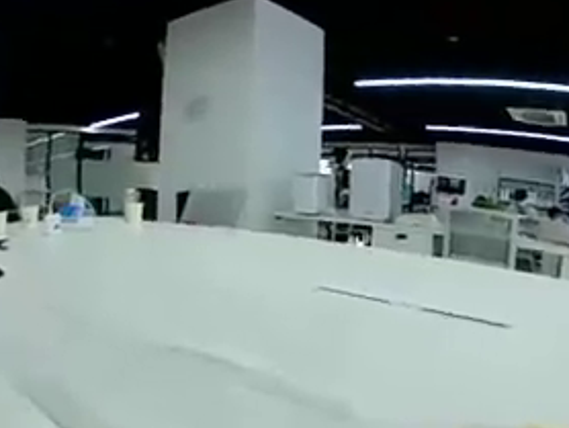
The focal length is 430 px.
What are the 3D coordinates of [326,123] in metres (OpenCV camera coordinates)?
(0.557, -1.189, 5.575)

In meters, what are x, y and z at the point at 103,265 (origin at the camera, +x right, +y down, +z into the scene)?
(-0.338, 0.089, 0.755)

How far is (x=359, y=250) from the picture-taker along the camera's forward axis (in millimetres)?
1173

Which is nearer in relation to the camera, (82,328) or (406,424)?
(406,424)

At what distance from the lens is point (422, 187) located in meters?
5.923

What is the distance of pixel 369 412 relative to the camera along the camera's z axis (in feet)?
0.872

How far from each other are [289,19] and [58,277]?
352.7 cm

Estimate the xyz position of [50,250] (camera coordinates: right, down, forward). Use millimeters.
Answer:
(-548, 71, 907)

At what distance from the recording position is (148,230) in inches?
56.15

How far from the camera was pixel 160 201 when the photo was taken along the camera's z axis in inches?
148.47

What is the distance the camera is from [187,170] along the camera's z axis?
141.29 inches

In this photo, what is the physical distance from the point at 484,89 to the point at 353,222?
3638 mm

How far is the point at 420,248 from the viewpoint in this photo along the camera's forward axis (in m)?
2.465

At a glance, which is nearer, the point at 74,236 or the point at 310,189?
the point at 74,236

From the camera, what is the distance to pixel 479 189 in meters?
5.852

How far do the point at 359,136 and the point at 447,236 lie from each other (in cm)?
342.6

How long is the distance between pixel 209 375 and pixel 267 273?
0.449 metres

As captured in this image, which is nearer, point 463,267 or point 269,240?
point 463,267

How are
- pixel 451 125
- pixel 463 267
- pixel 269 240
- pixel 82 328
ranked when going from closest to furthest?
pixel 82 328 < pixel 463 267 < pixel 269 240 < pixel 451 125

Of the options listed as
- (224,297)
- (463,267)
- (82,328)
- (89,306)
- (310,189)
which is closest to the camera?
(82,328)

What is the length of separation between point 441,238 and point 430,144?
3612mm

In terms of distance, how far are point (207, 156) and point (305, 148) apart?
88.1 centimetres

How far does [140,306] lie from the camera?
0.496 m
